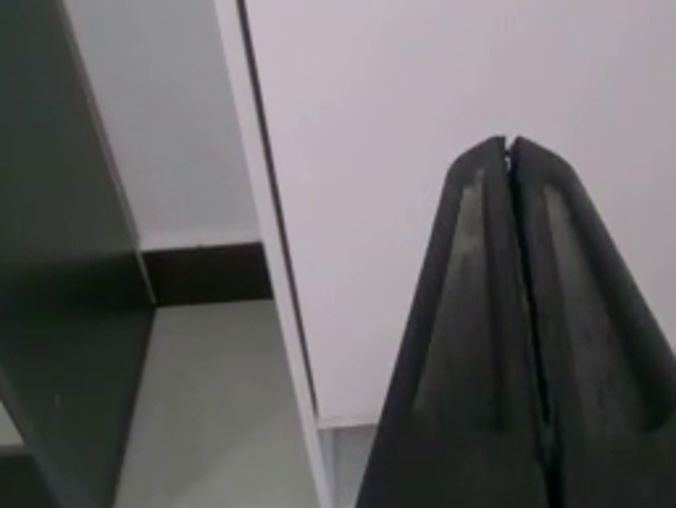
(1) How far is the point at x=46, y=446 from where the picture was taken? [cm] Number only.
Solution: 59.5
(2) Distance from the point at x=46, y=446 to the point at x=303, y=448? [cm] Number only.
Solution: 20.7
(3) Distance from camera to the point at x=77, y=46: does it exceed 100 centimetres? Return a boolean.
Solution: False
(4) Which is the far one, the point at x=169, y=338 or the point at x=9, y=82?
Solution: point at x=169, y=338
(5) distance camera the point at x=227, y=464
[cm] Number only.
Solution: 71.4
